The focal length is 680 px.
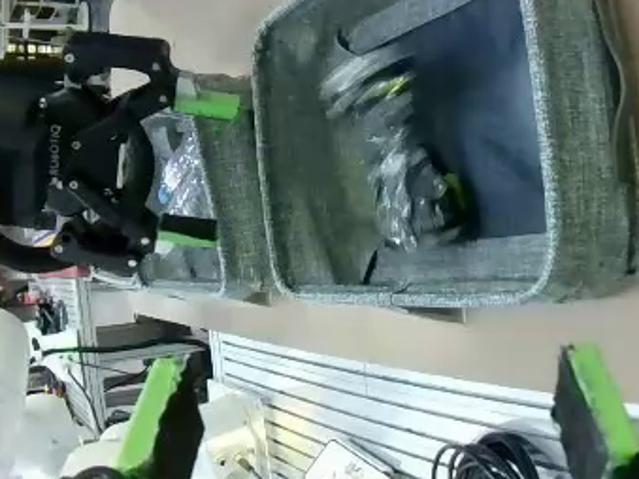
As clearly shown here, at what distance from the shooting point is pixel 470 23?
43.1cm

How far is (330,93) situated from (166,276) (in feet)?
1.282

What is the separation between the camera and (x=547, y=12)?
300mm

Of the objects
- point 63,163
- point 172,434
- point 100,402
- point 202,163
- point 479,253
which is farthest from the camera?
point 100,402

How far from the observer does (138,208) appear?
0.407 meters

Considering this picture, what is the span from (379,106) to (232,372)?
76.9cm

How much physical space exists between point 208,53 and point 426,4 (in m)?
0.434

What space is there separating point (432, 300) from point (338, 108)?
237 mm

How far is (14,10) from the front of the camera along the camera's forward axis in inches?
162.60

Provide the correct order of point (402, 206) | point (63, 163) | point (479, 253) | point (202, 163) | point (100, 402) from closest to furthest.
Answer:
point (63, 163), point (479, 253), point (402, 206), point (202, 163), point (100, 402)

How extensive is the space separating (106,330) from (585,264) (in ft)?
7.574

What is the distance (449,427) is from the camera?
0.706 metres

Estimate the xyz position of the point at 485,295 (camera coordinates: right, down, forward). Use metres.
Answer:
(0.086, 0.030, 0.345)

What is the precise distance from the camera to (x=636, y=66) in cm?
33.2

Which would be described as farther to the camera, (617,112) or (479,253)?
(479,253)

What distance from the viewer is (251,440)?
110.0 centimetres

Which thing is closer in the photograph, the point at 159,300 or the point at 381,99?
the point at 381,99

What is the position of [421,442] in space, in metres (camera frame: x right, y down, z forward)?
(0.114, 0.235, 0.752)

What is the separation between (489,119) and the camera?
429 mm

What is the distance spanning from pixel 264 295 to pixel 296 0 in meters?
0.364

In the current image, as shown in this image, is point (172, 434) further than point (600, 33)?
No

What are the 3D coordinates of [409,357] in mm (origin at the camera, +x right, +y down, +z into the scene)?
(72, 95, 535)

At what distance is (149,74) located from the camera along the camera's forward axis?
1.197 ft
